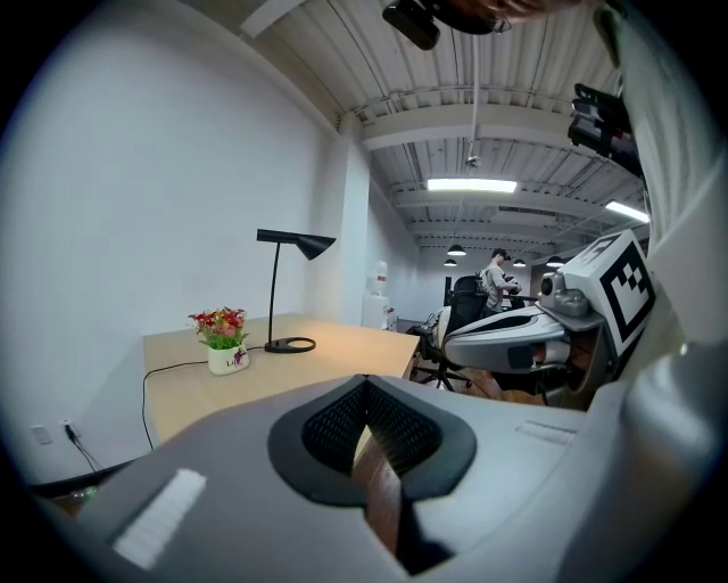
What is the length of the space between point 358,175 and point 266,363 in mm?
1909

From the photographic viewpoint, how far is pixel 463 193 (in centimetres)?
285.3

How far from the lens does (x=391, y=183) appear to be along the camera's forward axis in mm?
3244

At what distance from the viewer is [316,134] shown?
1296mm

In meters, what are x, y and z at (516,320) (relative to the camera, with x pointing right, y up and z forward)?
(0.147, -0.030, 0.132)

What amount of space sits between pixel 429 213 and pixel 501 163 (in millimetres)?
2551

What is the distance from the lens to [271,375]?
42.7 centimetres

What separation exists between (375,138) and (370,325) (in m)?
2.23

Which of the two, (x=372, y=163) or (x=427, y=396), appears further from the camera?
(x=372, y=163)

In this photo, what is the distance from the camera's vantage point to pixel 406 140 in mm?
1528

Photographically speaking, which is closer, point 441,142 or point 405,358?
point 405,358

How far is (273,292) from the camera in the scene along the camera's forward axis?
598mm

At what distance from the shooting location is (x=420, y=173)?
109.20 inches

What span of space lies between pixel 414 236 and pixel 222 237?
17.193ft

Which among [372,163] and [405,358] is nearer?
[405,358]

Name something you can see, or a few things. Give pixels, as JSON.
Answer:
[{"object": "whole lamp", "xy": [273, 300]}, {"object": "distant person", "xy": [496, 272]}]

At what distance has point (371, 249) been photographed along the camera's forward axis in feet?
9.29

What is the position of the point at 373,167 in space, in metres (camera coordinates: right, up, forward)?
(0.162, 2.005, 2.487)
